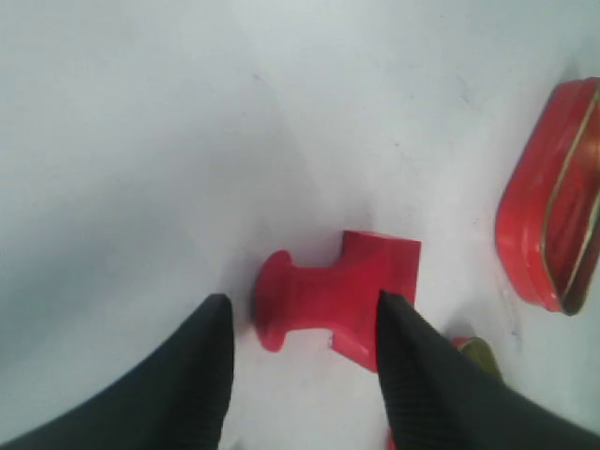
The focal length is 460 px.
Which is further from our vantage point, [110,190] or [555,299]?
[555,299]

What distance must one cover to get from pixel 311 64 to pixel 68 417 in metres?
0.114

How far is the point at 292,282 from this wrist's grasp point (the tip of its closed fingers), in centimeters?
1.6

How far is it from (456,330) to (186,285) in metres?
0.142

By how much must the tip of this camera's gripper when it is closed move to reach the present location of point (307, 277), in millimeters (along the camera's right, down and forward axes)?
(1, -10, 17)

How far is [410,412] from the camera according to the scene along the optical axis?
0.290 ft

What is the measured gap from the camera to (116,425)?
6.5 cm

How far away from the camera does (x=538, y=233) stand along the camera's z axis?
0.703 ft

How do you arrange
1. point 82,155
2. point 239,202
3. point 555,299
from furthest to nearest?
point 555,299
point 239,202
point 82,155

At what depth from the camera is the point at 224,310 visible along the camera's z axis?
0.105 meters

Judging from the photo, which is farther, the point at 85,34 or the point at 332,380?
the point at 332,380

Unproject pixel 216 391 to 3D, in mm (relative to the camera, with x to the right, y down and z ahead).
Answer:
(-17, 39, 97)

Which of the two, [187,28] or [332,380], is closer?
[187,28]

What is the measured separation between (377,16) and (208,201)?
0.300 feet

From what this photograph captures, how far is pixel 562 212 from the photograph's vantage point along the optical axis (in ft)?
0.888

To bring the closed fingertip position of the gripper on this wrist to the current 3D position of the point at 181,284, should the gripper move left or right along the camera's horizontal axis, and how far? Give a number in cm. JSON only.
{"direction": "left", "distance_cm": 3.3}

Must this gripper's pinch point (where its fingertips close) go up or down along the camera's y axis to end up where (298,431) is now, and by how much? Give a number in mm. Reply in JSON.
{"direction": "down", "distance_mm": 44}

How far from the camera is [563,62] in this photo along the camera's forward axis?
0.277 meters

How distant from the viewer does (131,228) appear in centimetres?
11.3

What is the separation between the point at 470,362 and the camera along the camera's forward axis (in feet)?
0.279

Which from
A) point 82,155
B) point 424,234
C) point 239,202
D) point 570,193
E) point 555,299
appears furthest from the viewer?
point 570,193

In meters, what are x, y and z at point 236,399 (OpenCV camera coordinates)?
(-0.018, 0.058, 0.138)

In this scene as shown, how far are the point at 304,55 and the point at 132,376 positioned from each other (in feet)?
0.337

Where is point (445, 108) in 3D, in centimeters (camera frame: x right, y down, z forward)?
(6.2, -4.0, 19.6)

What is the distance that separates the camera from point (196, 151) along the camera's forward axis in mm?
122

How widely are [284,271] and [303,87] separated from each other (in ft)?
0.187

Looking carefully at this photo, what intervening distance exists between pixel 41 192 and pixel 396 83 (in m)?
0.124
